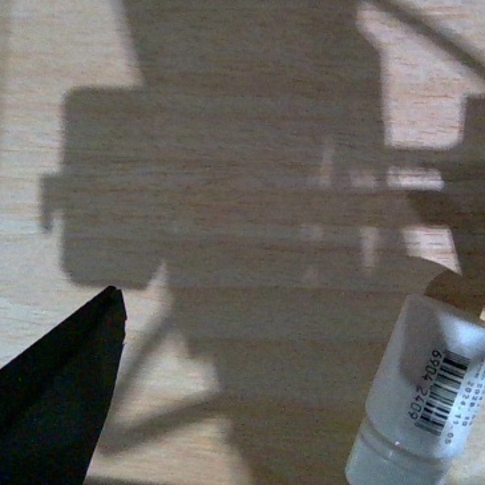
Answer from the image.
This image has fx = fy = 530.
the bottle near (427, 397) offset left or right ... 0.9 in right.
